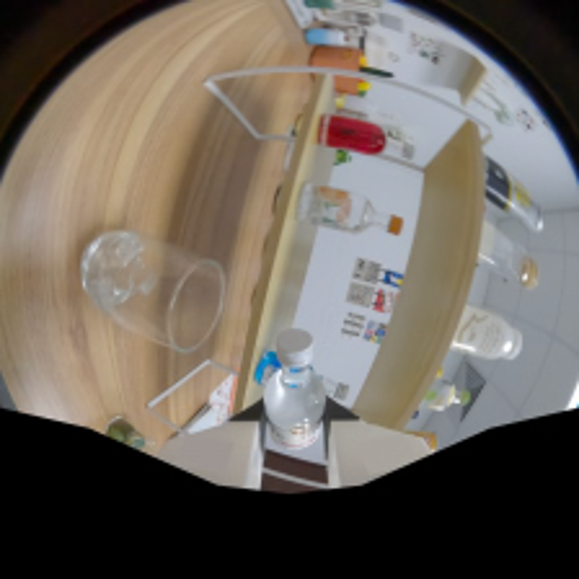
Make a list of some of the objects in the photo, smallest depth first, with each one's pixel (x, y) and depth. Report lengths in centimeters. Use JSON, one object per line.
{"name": "clear glass cup", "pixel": [169, 295], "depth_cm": 10.3}
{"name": "red bottle", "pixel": [334, 130], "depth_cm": 17.4}
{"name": "wooden shelf", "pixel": [440, 270], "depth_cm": 20.1}

